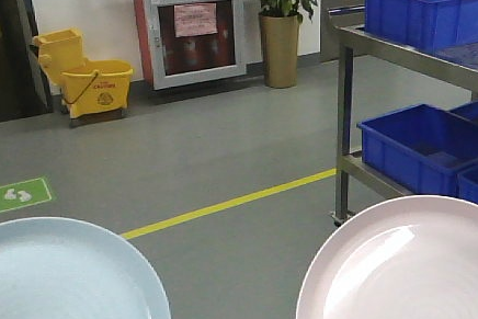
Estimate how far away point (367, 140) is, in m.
1.987
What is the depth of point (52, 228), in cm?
41.7
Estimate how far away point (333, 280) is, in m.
0.402
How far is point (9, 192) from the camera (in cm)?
262.9
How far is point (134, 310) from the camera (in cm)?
41.5
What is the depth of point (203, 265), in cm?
212.5
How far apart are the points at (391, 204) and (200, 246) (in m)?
1.935
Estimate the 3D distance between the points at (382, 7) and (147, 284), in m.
1.535
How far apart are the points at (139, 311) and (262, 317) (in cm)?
149.7
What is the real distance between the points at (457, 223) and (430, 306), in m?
0.065
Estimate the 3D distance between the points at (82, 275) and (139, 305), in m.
0.049
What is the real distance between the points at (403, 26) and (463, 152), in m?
0.584
